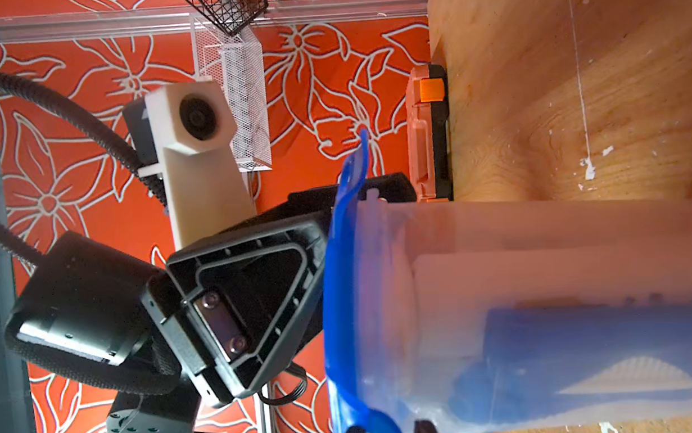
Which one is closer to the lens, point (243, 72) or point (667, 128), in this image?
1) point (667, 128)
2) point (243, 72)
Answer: 1
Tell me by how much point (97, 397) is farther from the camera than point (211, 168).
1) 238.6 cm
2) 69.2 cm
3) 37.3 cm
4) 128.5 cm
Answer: 2
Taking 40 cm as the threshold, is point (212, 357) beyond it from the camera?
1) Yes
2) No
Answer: 2
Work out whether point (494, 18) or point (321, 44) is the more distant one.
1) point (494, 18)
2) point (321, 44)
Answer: 2
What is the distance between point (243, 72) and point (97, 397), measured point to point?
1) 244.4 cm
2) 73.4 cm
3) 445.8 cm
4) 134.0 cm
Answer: 2
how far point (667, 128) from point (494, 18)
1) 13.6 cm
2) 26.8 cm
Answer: 2
